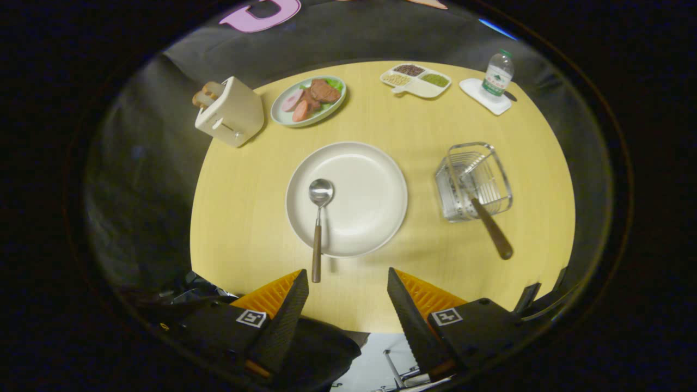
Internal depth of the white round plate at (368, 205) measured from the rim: 0.9 inches
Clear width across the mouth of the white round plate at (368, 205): 7.9 inches
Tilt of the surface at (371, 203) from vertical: 87°
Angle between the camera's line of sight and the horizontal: 70°
